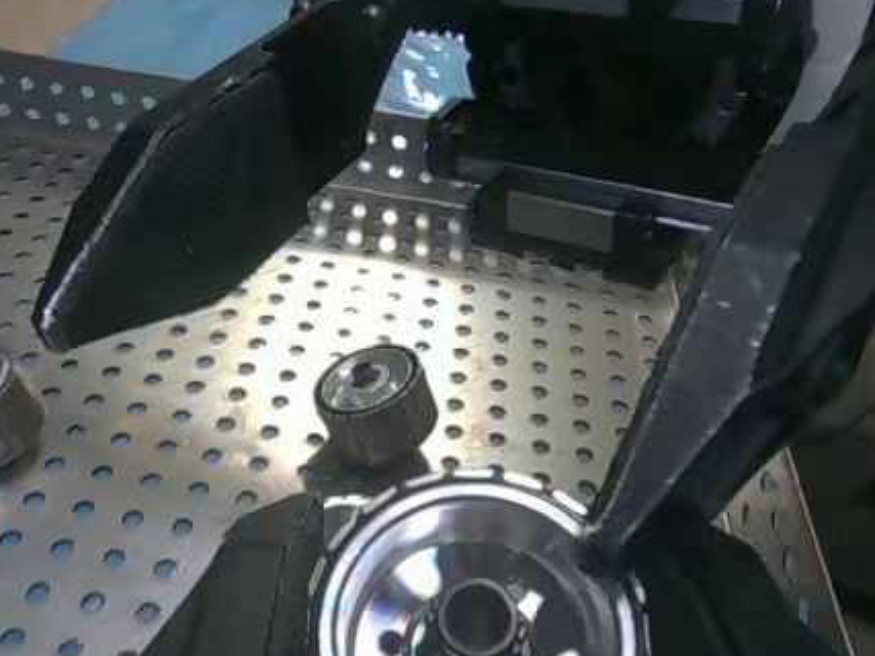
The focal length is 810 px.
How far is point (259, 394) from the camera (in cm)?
27.3
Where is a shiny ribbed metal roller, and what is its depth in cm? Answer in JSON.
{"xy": [376, 400], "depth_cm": 24.3}
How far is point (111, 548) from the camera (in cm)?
22.3
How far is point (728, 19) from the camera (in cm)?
10.2
